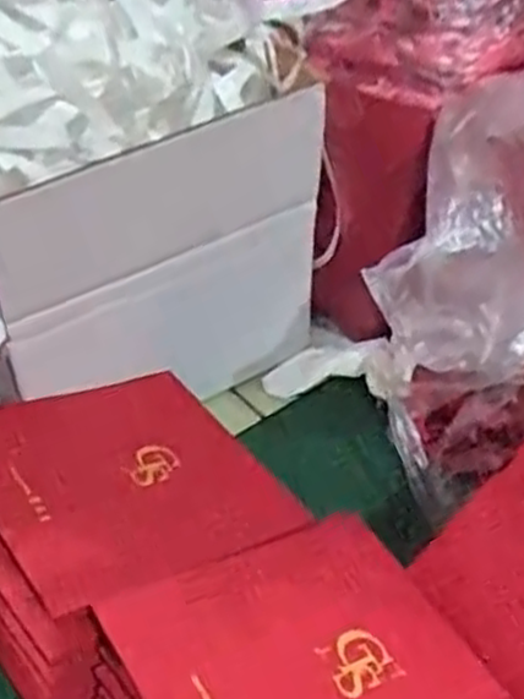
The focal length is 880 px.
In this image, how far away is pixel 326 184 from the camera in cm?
52.1

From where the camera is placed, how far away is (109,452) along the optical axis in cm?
43.9

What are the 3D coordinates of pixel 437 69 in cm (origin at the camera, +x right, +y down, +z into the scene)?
(9.0, -14.3, 49.0)

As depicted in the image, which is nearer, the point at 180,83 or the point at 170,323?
the point at 180,83

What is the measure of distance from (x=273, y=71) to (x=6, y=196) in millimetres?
164

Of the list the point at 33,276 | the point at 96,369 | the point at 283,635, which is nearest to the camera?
the point at 283,635

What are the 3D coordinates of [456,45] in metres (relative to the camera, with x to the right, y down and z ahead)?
(0.100, -0.155, 0.495)

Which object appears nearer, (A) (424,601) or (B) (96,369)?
(A) (424,601)

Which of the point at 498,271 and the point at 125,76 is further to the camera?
the point at 125,76

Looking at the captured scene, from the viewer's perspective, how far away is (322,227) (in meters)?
0.549

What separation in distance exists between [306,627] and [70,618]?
9.9cm

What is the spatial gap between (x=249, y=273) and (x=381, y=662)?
0.233 m

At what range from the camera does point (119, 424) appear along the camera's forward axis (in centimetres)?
46.0

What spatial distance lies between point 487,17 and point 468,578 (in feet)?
0.968

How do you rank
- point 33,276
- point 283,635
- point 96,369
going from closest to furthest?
point 283,635, point 33,276, point 96,369

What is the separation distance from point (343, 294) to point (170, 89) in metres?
0.185

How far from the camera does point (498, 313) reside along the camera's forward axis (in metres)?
0.394

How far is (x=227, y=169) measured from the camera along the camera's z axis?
0.450 meters

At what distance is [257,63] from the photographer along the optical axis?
47.3 cm

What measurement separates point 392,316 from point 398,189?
16.9cm

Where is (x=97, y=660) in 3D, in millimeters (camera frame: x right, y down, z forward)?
(-69, 129, 349)

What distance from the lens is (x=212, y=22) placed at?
1.508ft

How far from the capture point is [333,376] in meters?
0.556
